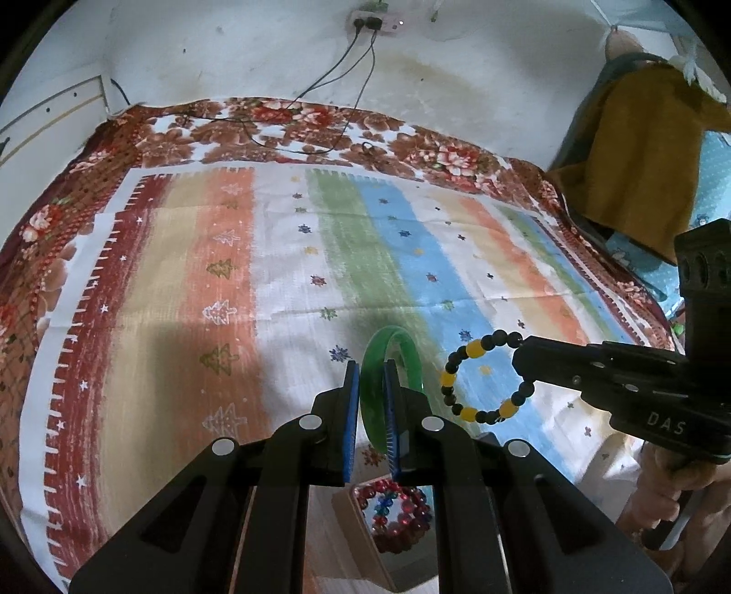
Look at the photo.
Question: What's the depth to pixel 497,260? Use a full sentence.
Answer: Pixel 497,260 has a depth from the camera of 57.4 cm.

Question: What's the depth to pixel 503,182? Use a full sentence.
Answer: Pixel 503,182 has a depth from the camera of 98.1 cm.

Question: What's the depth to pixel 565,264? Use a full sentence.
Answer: Pixel 565,264 has a depth from the camera of 74.9 cm.

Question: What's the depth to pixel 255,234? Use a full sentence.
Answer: Pixel 255,234 has a depth from the camera of 39.8 cm.

